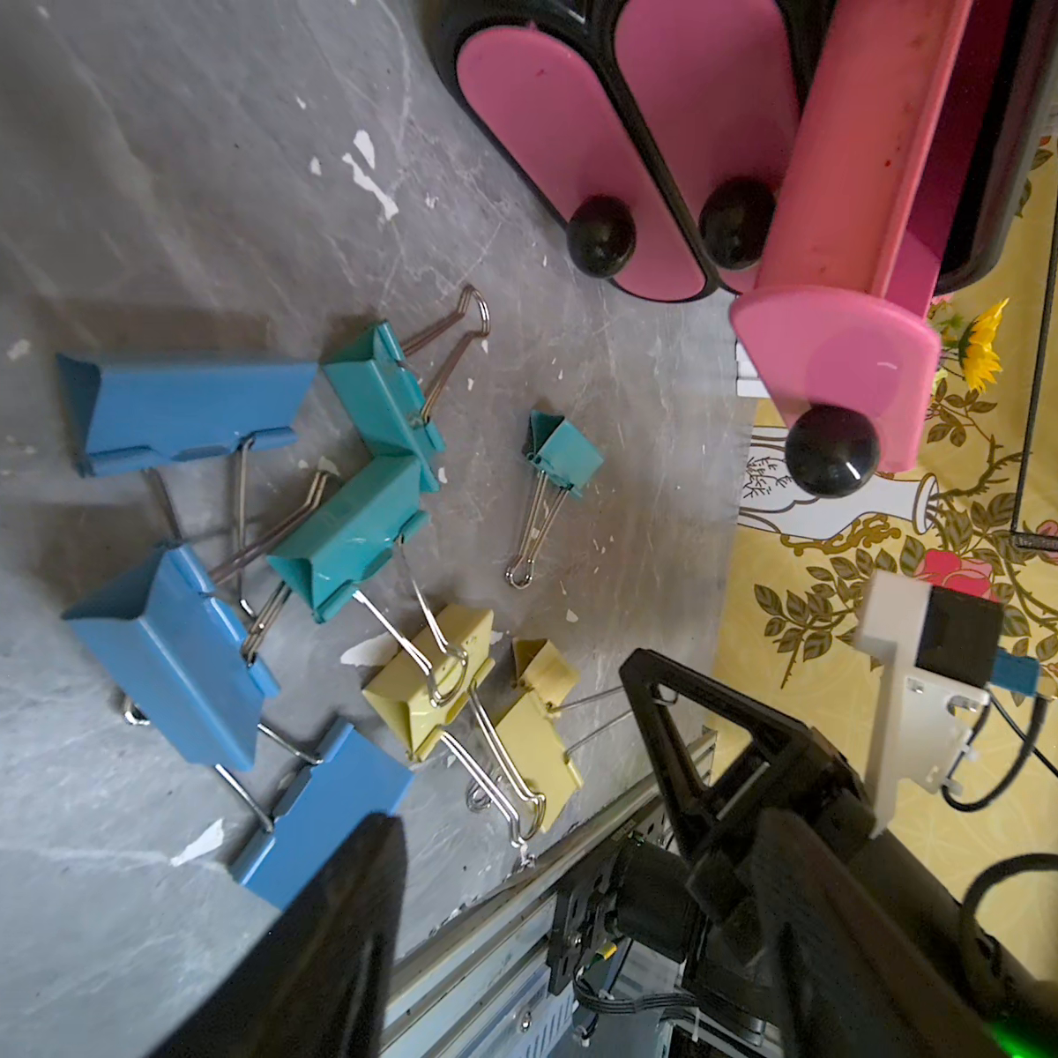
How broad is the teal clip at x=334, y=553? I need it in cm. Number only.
2.7
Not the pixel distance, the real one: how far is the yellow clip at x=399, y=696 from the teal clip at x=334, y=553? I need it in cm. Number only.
6.7
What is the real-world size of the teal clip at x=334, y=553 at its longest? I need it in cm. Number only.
5.2
